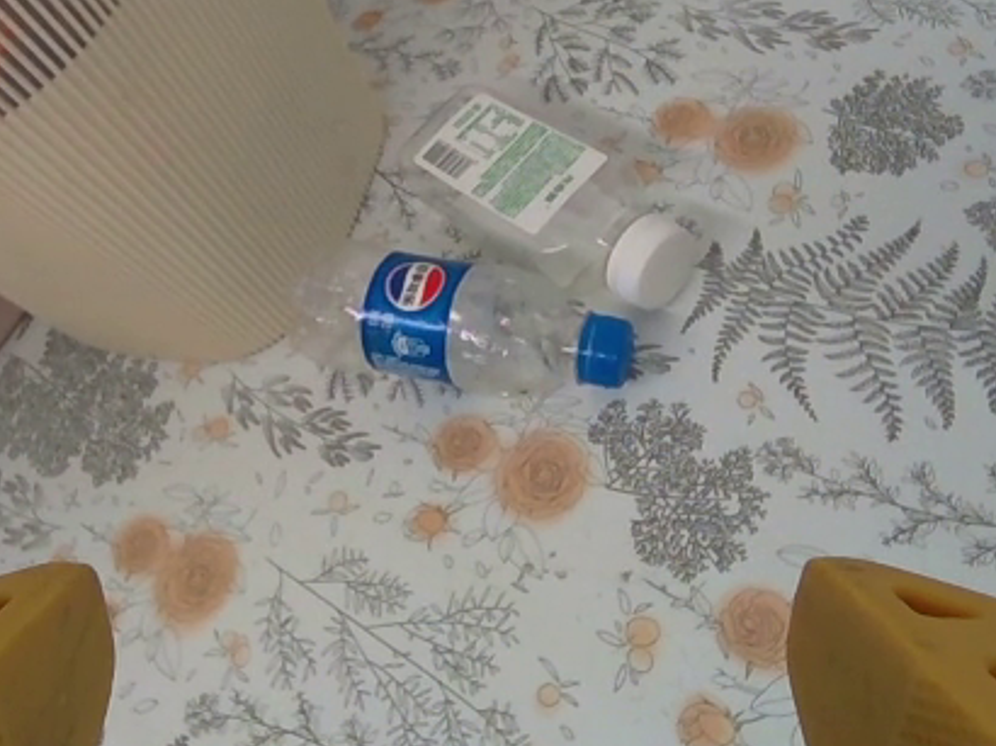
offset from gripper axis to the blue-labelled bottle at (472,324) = 0.011 meters to the right; 0.131 meters down
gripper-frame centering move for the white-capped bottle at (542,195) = 0.045 meters to the right; 0.097 meters down
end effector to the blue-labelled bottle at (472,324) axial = 0.282 meters
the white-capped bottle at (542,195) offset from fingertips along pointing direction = 0.341 meters
